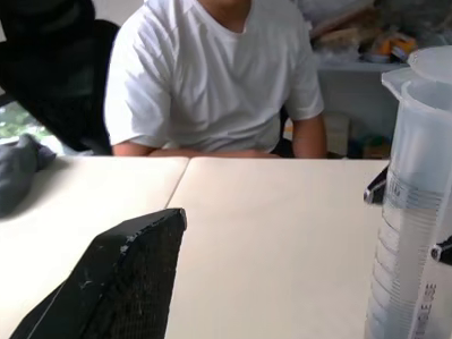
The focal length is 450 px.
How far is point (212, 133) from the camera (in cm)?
102.4
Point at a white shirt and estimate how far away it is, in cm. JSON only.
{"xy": [196, 85], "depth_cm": 94.8}
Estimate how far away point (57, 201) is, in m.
0.570
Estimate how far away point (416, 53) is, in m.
0.154
